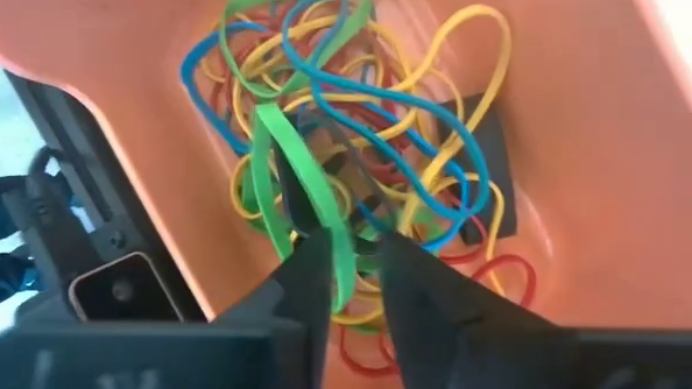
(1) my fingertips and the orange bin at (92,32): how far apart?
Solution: 10.9 cm.
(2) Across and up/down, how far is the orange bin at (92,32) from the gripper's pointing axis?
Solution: Left by 8.4 cm / up by 5.9 cm.
